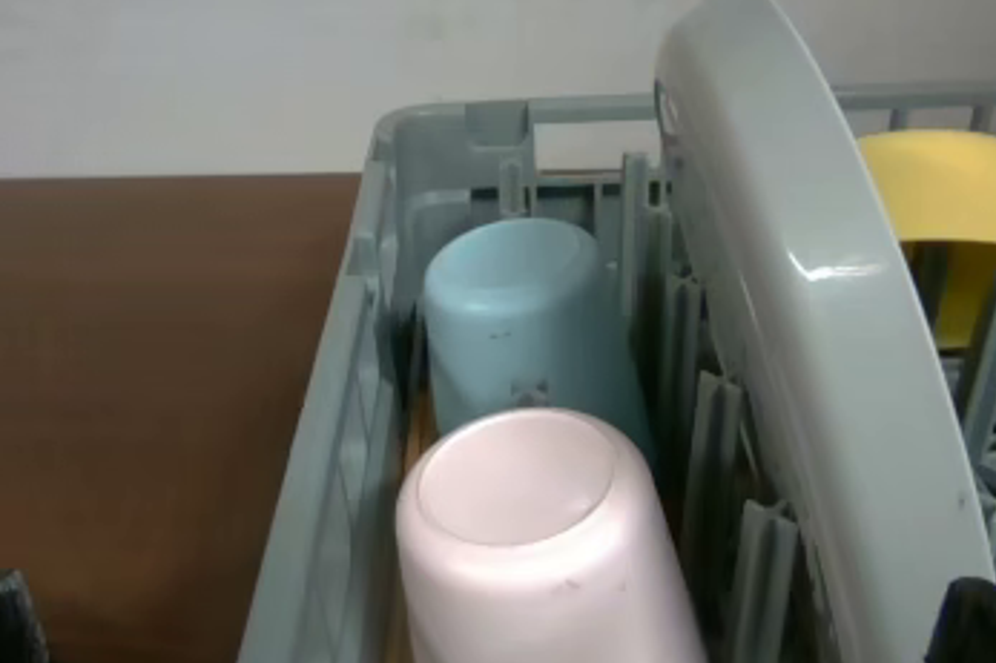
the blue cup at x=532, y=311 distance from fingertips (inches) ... 7.2
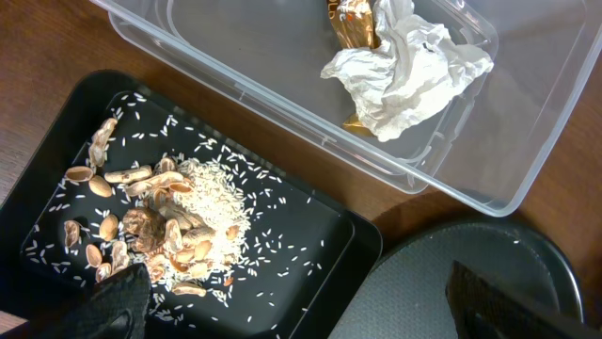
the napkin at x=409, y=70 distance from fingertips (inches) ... 8.1
